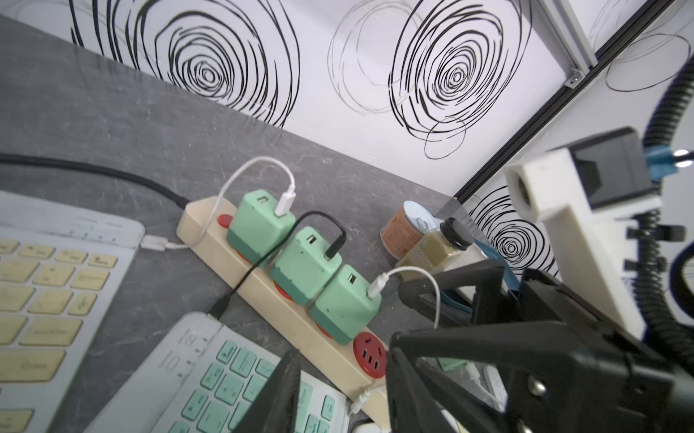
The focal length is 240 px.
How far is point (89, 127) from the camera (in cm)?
24.7
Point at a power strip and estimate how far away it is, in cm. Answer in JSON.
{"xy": [331, 357], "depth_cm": 19.8}
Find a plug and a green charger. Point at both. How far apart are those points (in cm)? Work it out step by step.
Plug: at (302, 271), depth ≈ 18.4 cm
Green charger: at (343, 310), depth ≈ 18.4 cm
Offset in the image plane ≈ 4.2 cm
Depth offset = 18.4 − 18.4 = 0.0 cm
Total distance = √(offset in the image plane² + depth offset²) = √(4.2² + 0.0²) = 4.2 cm
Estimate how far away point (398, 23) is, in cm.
44.6
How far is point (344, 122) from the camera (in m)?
0.544
